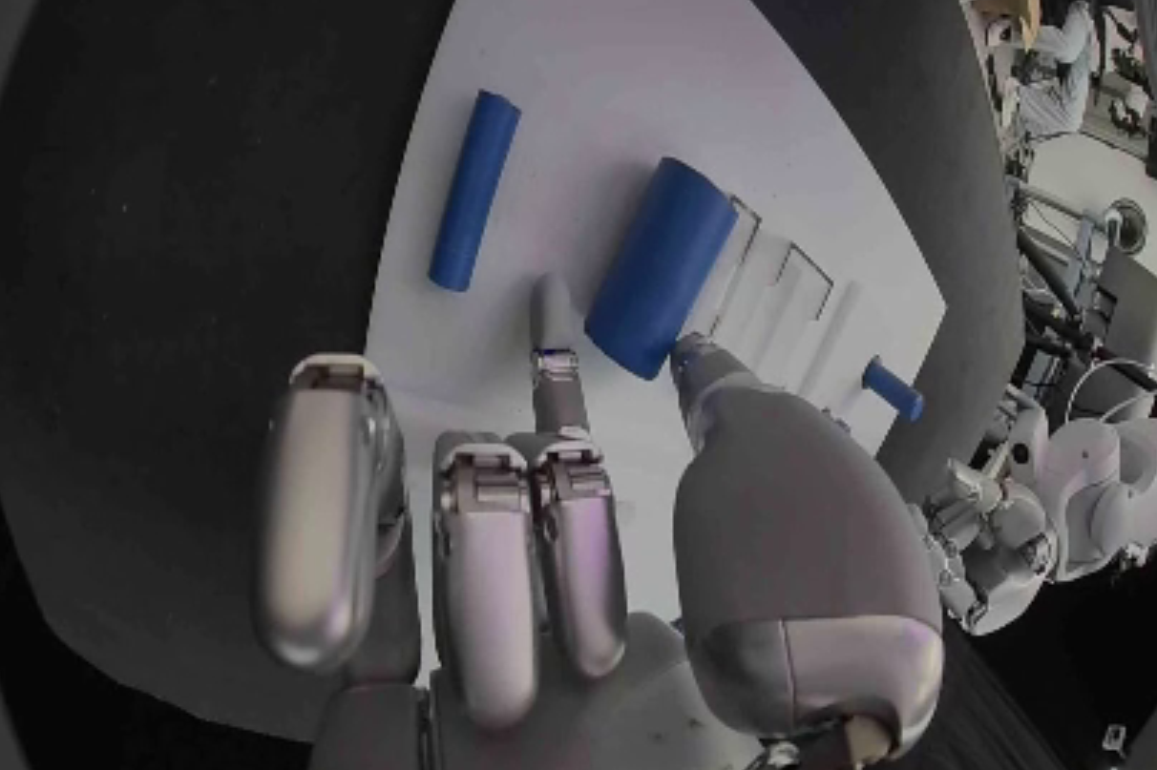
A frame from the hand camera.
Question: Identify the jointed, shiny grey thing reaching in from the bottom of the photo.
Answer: It is a robotic hand with several fingers.

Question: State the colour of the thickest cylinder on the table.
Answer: Blue

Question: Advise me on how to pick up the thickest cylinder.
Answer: Grip it firmly around its curved sides so that it doesn't roll away.

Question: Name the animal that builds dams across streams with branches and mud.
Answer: The beaver

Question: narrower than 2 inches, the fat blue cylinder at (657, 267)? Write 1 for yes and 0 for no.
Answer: 1

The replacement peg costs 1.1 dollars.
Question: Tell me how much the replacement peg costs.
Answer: The replacement peg costs 1.1 dollars.

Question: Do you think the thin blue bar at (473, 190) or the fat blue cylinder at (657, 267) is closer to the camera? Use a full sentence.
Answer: In the comparison between the thin blue bar at (473, 190) and the fat blue cylinder at (657, 267), the closer to the camera is the thin blue bar.

